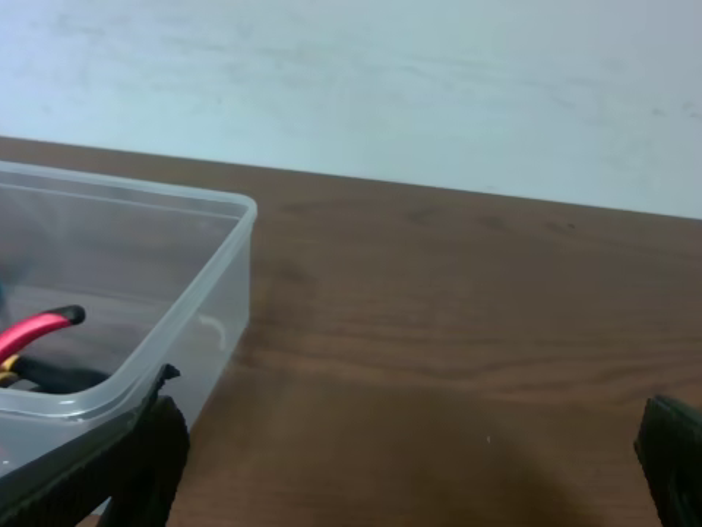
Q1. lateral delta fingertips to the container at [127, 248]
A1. Estimate: 20.2 cm to the left.

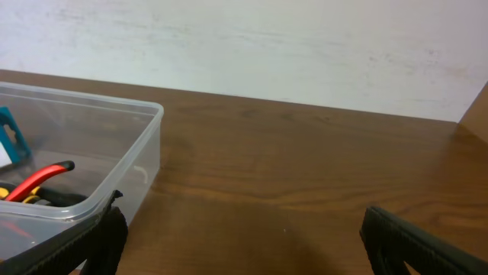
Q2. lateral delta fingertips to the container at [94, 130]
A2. Estimate: 20.5 cm to the left.

